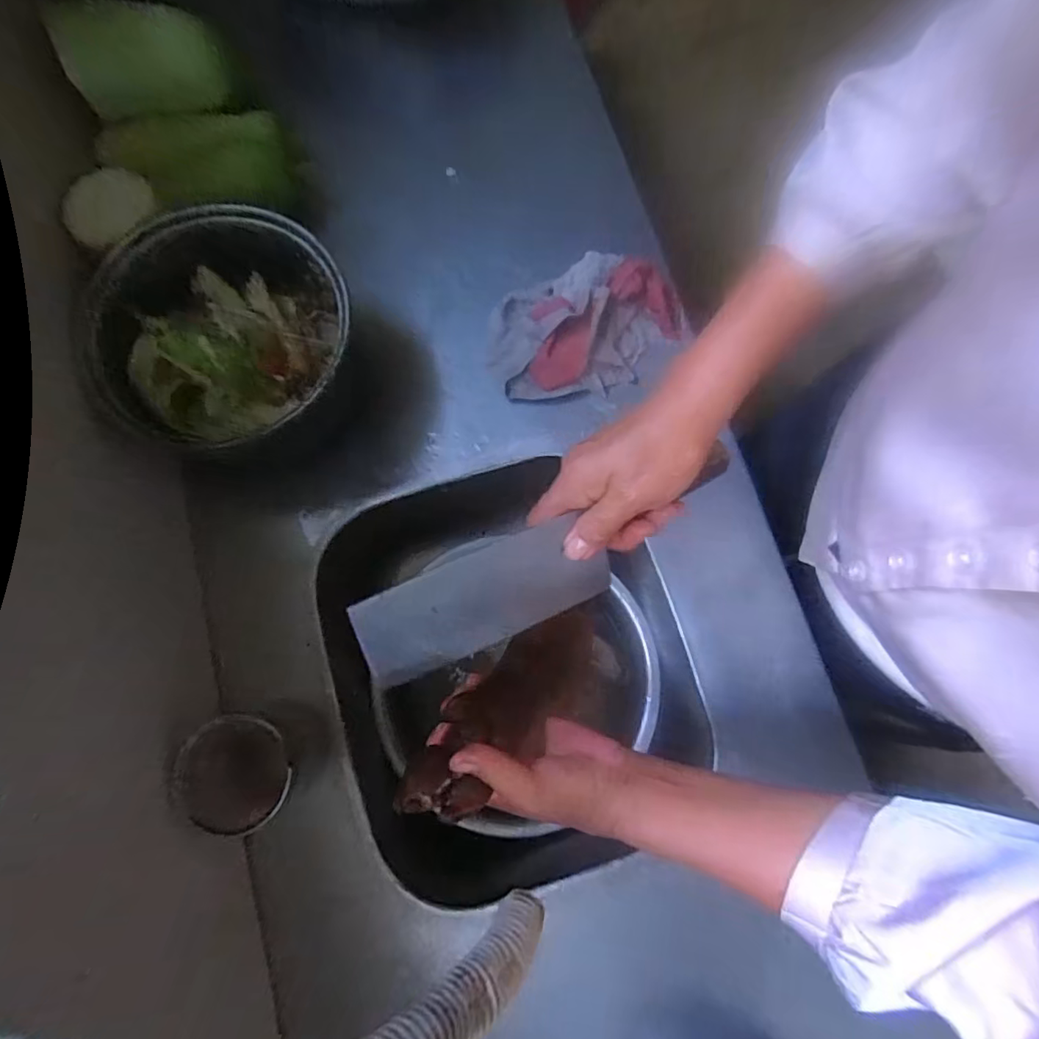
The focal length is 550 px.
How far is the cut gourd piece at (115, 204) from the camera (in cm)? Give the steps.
Edges: (69, 233), (141, 176)
Physical size ~ 8.1 cm
Apparent size = sqrt((141 - 69)**2 + (233 - 176)**2) = 92 px
Distance from the camera = focal length * physical size / apparent size = 550 * 8.1 / 92 = 48.4 cm
